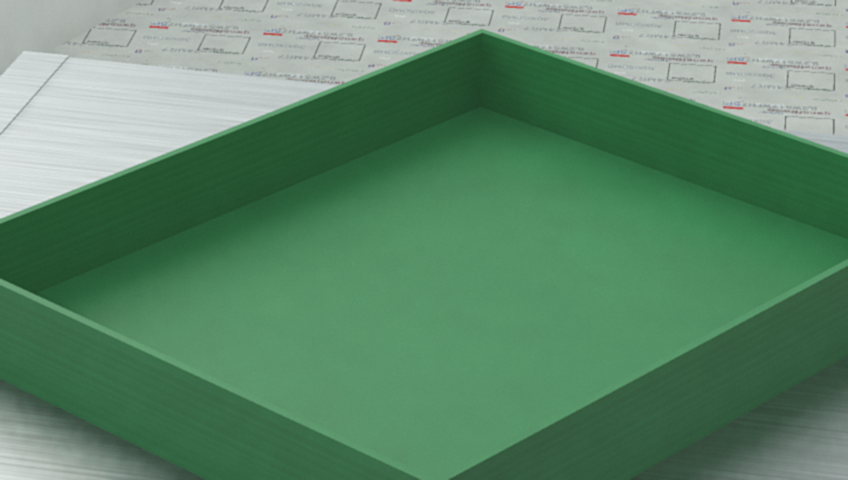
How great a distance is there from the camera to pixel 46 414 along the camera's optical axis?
2.618ft

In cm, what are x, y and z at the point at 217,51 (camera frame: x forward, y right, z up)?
(480.3, -31.5, 28.7)

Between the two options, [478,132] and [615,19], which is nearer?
[478,132]

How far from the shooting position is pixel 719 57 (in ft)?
15.80

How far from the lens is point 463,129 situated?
961 mm

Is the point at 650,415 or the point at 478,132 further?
the point at 478,132

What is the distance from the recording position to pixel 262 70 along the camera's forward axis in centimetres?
473.7

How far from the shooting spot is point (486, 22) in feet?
16.18

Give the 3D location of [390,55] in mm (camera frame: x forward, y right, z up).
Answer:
(4801, -51, 281)

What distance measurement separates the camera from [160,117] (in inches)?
38.31

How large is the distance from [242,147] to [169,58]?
3897 millimetres

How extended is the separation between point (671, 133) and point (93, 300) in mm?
186

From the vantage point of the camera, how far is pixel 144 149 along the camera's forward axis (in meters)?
0.95

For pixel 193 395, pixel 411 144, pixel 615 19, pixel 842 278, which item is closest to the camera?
pixel 193 395

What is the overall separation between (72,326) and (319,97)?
0.16m

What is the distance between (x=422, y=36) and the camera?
4874 millimetres

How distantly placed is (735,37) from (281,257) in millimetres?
4063

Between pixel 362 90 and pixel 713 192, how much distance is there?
108 millimetres

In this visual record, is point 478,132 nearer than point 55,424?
No

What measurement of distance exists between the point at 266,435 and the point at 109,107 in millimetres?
255

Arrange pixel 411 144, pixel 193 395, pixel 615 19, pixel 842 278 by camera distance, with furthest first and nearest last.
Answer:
pixel 615 19 → pixel 411 144 → pixel 842 278 → pixel 193 395

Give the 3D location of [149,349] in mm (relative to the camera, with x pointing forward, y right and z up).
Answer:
(771, -67, -27)

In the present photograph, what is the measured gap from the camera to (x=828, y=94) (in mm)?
4690
